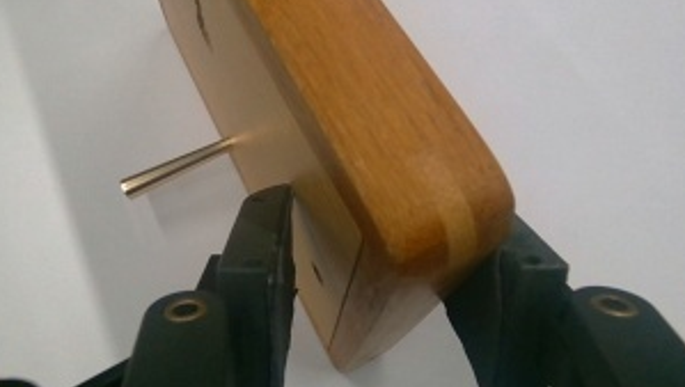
Operator: The board at pixel 344,95 closer than 0.1 metres to the lens?
Robot: yes
Operator: The pin at pixel 177,163 closer than 0.08 metres to the lens?
Robot: no
Operator: Point 640,269 closer than 0.36 metres to the lens?
Robot: yes
Operator: Point 221,264 closer than 0.05 metres to the lens?
Robot: no
Operator: Point 642,172 closer than 0.5 metres to the lens?
Robot: yes
Operator: Point 617,33 closer than 0.1 metres to the lens?
Robot: no
Operator: What's the straight distance from the board at pixel 344,95 over to point 463,266?
Robot: A straight line from the board at pixel 344,95 to point 463,266 would be 0.03 metres long.
Operator: I'm trying to tell which is farther from the camera, point 5,310 or point 463,266.
Robot: Of point 5,310 and point 463,266, the more remote from the camera is point 5,310.
